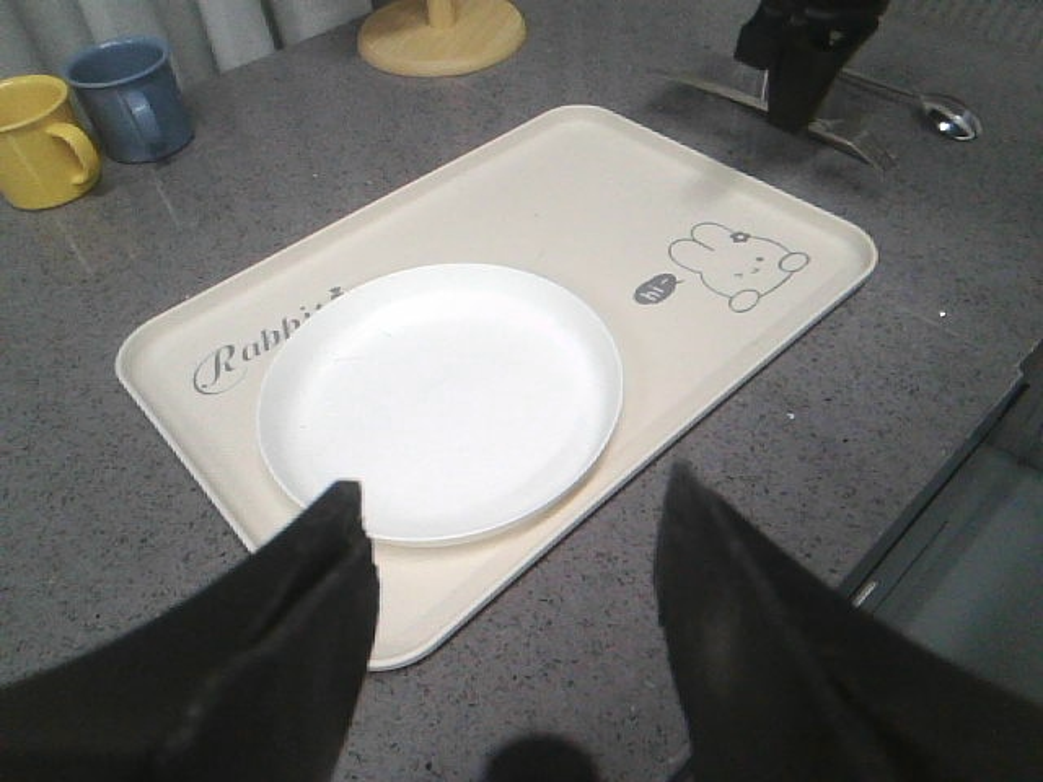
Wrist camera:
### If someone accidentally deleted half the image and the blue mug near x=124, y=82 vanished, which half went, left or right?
left

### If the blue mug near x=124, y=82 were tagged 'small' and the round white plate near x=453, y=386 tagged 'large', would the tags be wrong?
no

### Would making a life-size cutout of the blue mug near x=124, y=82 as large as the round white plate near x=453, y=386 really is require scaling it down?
no

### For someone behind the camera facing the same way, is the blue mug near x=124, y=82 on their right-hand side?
no

